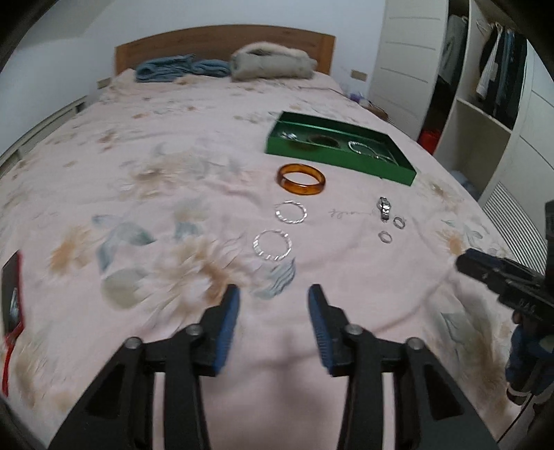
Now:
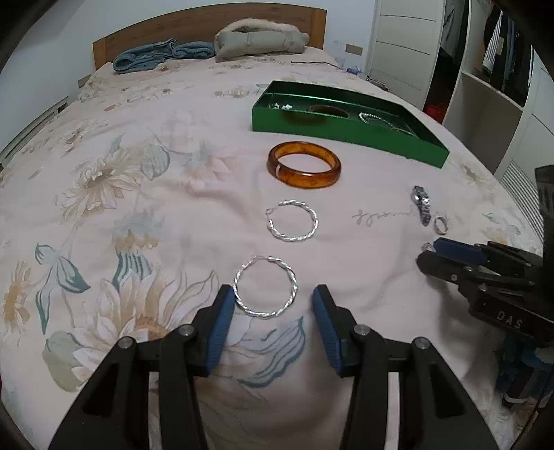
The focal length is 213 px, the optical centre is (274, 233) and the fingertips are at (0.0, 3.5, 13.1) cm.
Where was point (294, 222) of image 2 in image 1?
[292, 213]
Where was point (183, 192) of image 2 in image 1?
[220, 190]
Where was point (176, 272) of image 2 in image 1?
[218, 234]
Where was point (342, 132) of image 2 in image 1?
[331, 158]
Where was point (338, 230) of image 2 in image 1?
[319, 219]
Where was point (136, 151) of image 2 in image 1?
[178, 158]
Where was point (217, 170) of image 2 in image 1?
[243, 179]
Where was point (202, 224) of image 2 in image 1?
[235, 209]
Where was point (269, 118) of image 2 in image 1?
[278, 145]
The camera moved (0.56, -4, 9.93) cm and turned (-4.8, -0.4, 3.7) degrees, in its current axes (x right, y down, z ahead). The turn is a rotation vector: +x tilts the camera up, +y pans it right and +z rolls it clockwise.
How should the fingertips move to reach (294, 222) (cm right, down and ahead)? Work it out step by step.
Match in image 1: (292, 213)
Lens distortion: small
With the camera's turn undone = (292, 213) rotated by (4.8, 0.4, -3.7) degrees = (292, 194)
Disparity in y = 194 − 222 = -28 px
Pixels from centre = 194 − 233 = -39 px
Depth = (focal length × move down − pixels from centre × move ahead) ÷ disparity = (213 × (-4) − (-39) × 9.93) ÷ (-28) = (-852 − (-387.27)) ÷ (-28) = -464.73 ÷ (-28) = 16.6 cm
Right of the camera = (x − centre x) × depth ÷ focal length = (294 − 274) × 16.6 ÷ 213 = 1.6 cm
Down from the camera = (y − centre y) × depth ÷ focal length = (222 − 233) × 16.6 ÷ 213 = -0.9 cm
Offset = (right, down, depth) − fingertips = (1.6, -0.9, 16.6) − (0.0, 3.5, 13.1) = (1.6, -4.4, 3.5) cm
If I closed now, would that point be between the fingertips? no
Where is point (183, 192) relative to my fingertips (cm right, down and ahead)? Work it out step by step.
Match in image 1: (220, 190)
Lens distortion: too large to triangulate
Depth by eye ≈ 17.4 cm
Right of the camera ≈ -8.0 cm
Down from the camera ≈ -3.6 cm
Offset = (right, down, depth) − fingertips = (-8.0, -3.6, 17.4) − (0.0, 3.5, 13.1) = (-8.0, -7.1, 4.3) cm
If I closed now, would that point be between the fingertips? no
